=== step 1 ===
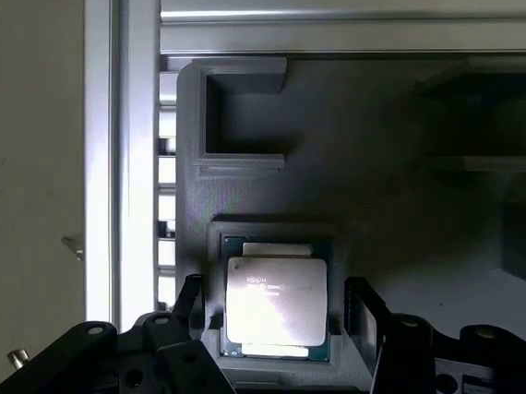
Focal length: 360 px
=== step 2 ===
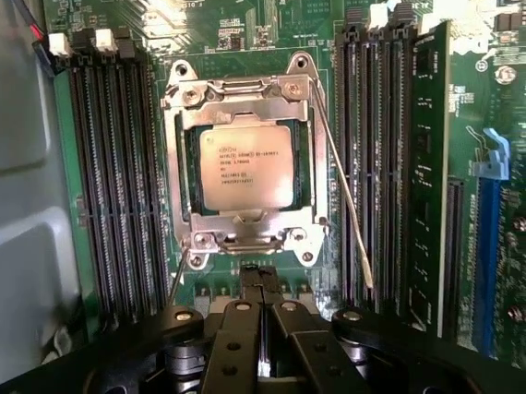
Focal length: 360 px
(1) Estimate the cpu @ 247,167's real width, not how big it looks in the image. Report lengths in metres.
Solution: 0.043 metres
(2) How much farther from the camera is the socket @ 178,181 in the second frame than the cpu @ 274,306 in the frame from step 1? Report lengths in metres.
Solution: 0.028 metres
